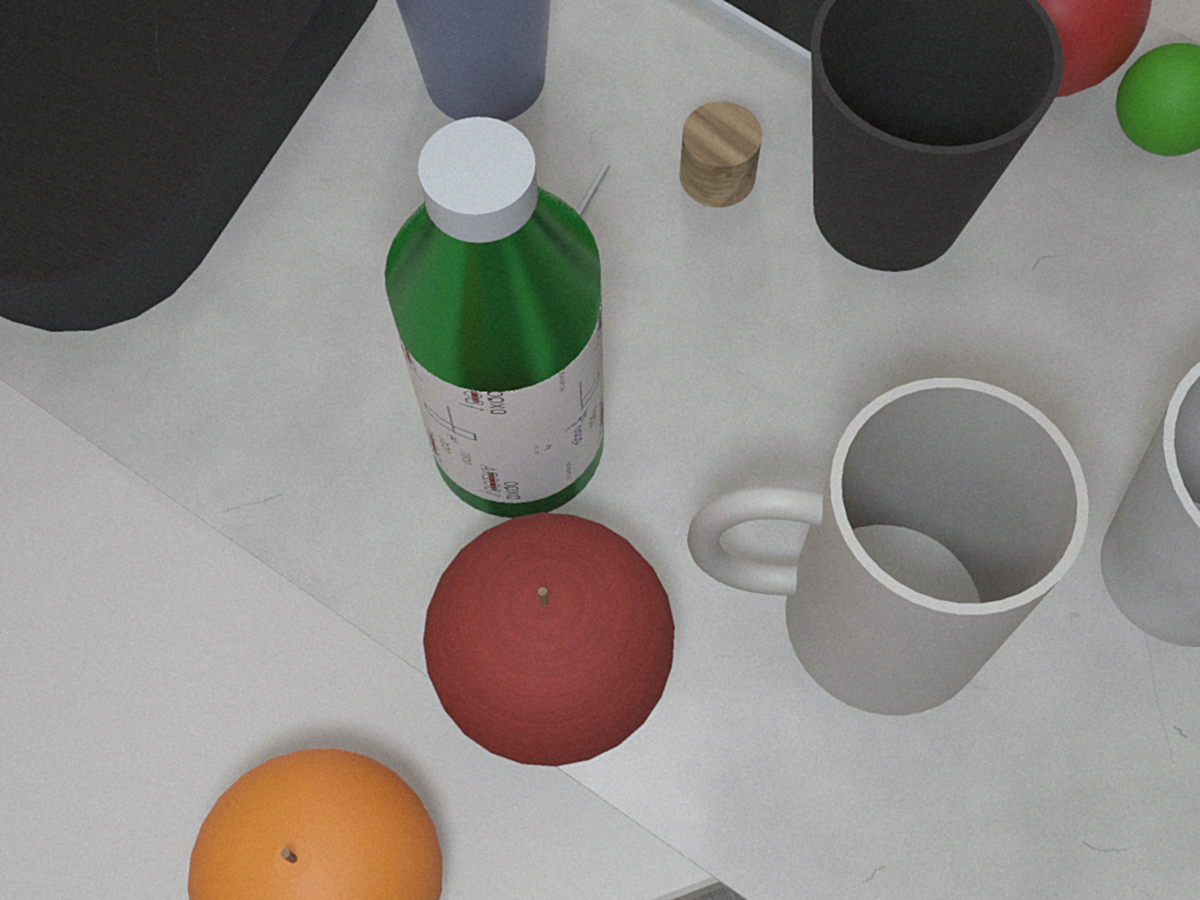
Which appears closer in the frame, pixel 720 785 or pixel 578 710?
pixel 578 710

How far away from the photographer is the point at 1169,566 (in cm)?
42.7

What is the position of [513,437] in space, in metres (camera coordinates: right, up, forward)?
(-0.027, 0.004, 0.438)

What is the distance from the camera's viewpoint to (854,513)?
0.48 metres

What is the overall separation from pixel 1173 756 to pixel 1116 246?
0.20m

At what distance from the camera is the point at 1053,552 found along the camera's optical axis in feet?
1.30

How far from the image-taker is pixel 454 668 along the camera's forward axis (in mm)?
417

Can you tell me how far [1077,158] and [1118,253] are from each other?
0.149 ft

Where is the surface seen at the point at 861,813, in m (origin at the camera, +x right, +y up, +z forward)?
(0.085, -0.118, 0.457)

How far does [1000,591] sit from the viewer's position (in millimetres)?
457

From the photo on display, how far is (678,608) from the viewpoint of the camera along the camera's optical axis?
19.15 inches

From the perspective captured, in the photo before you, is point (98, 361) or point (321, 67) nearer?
point (98, 361)

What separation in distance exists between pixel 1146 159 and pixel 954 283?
0.10m

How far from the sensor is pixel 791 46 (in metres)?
0.58

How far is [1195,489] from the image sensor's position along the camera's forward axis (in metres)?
0.49

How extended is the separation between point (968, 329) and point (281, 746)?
29.1 centimetres

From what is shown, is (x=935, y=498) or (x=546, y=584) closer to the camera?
(x=546, y=584)
